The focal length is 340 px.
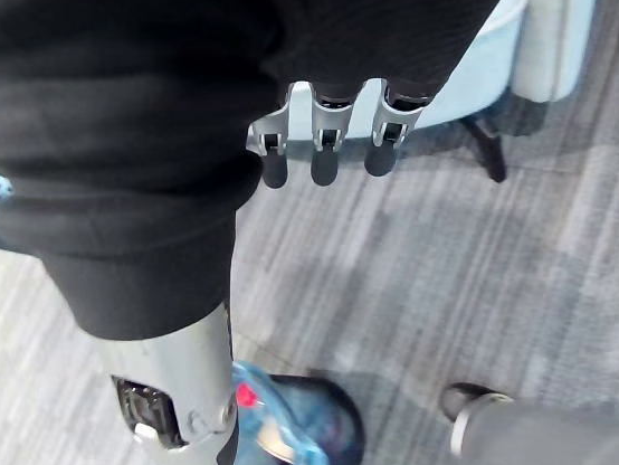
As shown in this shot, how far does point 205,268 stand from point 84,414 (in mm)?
1004

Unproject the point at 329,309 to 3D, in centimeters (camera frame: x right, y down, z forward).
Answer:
(3.6, 14.1, 62.3)

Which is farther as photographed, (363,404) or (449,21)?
(363,404)

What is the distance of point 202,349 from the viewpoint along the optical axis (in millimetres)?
68

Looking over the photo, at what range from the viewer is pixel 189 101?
4.6 centimetres

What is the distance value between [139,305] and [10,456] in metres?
1.271

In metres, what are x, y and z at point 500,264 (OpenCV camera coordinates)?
(0.293, 0.049, 0.544)

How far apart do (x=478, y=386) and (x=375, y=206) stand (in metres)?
0.332

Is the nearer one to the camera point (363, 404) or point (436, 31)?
point (436, 31)

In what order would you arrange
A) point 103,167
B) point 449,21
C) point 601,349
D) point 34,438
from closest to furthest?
point 103,167 < point 449,21 < point 601,349 < point 34,438

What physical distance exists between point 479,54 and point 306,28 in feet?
1.158

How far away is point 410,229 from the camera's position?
610 millimetres

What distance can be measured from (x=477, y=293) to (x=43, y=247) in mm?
586

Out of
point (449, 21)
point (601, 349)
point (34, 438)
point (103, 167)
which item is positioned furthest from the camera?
point (34, 438)

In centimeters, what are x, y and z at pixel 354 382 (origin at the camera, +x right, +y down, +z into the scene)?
(7.5, 25.2, 56.8)

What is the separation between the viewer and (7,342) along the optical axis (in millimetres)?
1024

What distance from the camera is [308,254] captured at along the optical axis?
674mm

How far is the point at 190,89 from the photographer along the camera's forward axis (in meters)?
0.046

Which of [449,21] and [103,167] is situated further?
[449,21]

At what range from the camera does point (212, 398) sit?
7.4 cm

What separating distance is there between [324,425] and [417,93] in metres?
0.568

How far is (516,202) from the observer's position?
1.841ft

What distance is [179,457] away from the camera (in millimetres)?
77
